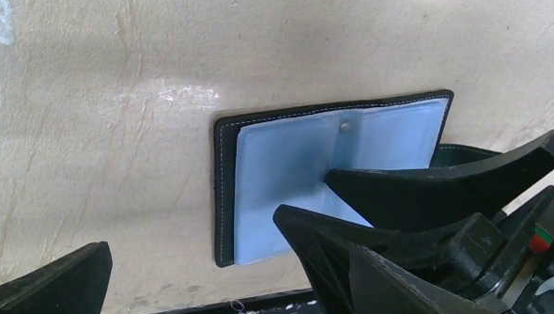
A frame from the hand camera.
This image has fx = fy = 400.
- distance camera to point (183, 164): 8 inches.
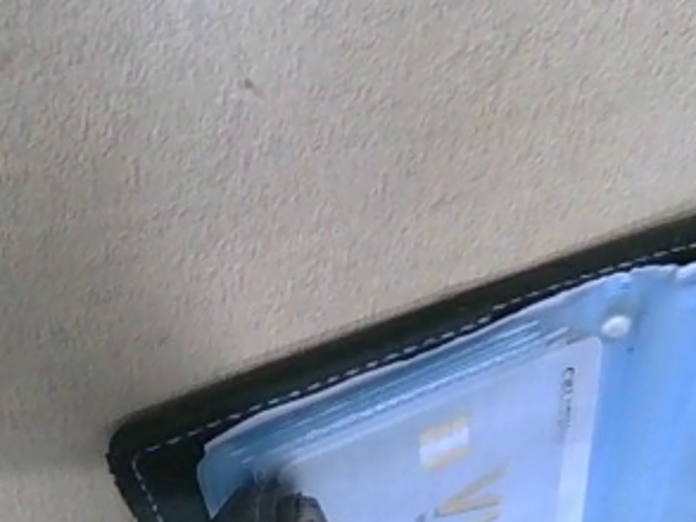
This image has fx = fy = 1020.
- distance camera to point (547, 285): 6 inches.
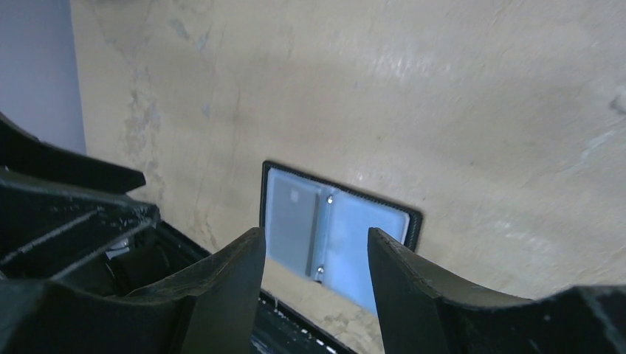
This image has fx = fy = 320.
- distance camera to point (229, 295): 3 inches.
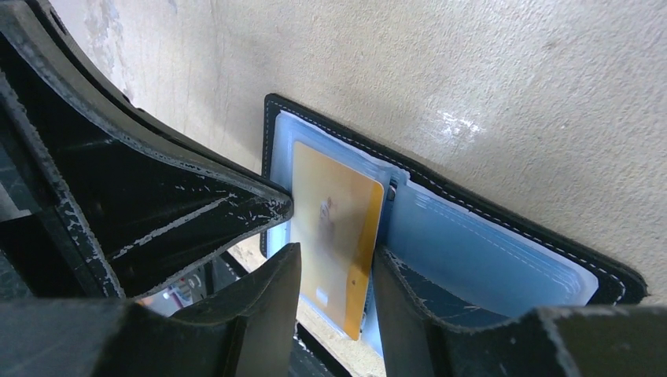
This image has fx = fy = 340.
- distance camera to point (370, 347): 7 inches.
